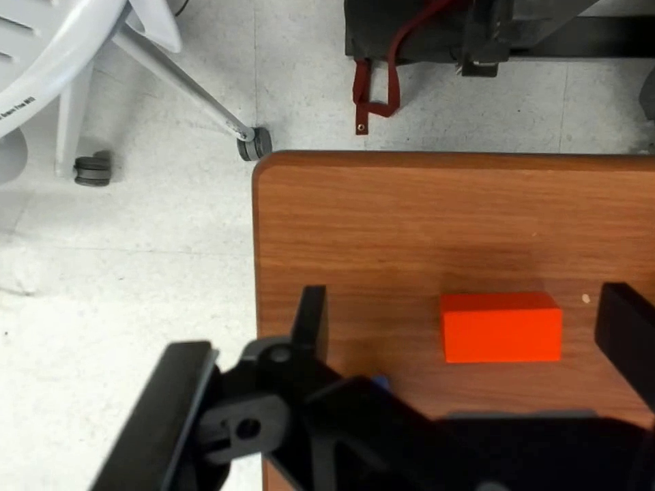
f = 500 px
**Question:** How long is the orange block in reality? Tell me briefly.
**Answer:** Probably 6.1 cm.

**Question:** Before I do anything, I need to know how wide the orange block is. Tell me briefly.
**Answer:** Looks like 3.6 cm.

